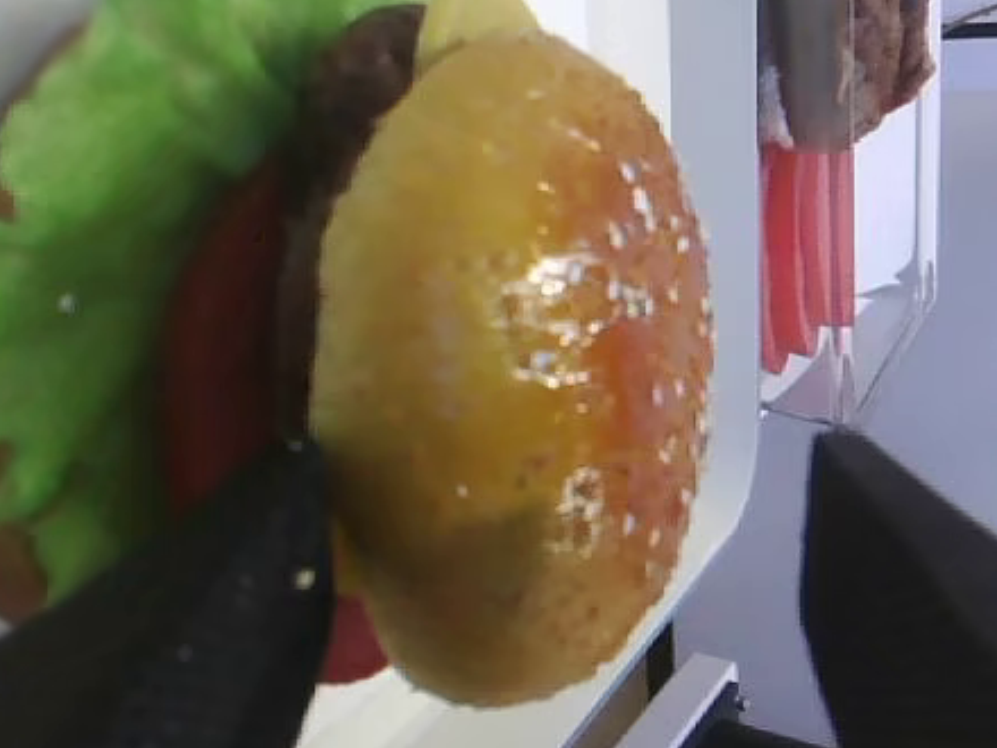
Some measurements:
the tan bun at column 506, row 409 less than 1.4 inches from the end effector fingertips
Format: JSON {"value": true}
